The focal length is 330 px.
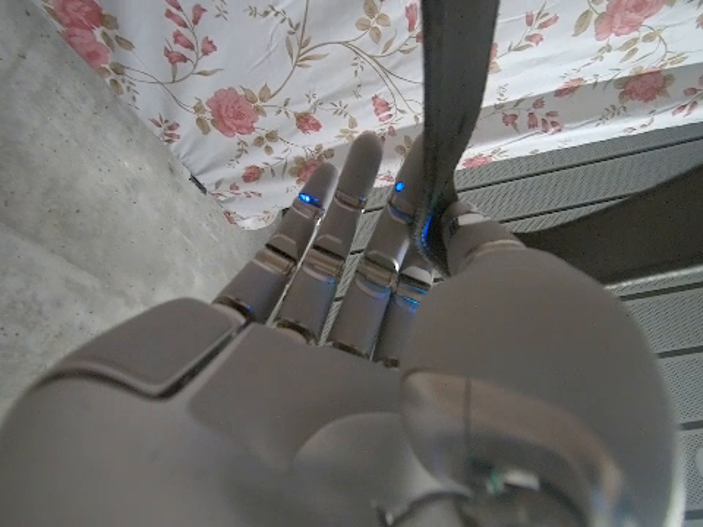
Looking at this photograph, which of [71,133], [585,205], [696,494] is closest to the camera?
[71,133]

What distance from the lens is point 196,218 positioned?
0.88 metres

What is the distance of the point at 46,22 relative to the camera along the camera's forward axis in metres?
0.55

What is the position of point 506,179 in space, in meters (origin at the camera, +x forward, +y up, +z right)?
(1.390, 0.330, 0.661)

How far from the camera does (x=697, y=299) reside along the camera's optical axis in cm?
109.9

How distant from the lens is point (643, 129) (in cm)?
59.5

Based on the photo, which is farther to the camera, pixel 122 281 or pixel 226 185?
pixel 226 185

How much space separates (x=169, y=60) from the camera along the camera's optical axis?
0.48 metres

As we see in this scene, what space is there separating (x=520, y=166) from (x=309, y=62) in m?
1.20

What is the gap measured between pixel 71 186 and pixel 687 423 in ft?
5.42

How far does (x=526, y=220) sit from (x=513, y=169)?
0.702ft

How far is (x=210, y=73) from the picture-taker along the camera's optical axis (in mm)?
497

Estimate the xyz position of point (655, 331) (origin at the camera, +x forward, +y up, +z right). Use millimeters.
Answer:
(1084, -217, 1039)

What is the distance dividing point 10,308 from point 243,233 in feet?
2.46

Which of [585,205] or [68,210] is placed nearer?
[68,210]

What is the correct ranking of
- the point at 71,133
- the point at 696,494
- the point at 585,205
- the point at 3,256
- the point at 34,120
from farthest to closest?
the point at 585,205 → the point at 696,494 → the point at 71,133 → the point at 34,120 → the point at 3,256

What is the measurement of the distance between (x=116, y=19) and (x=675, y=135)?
1855mm

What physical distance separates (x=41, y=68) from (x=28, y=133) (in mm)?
116

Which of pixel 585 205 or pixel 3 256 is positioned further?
pixel 585 205

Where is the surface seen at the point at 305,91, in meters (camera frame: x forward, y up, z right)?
(0.524, 0.250, -0.072)

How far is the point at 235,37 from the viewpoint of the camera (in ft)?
1.51

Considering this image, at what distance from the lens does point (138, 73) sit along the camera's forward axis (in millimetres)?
493

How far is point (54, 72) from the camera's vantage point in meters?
0.55
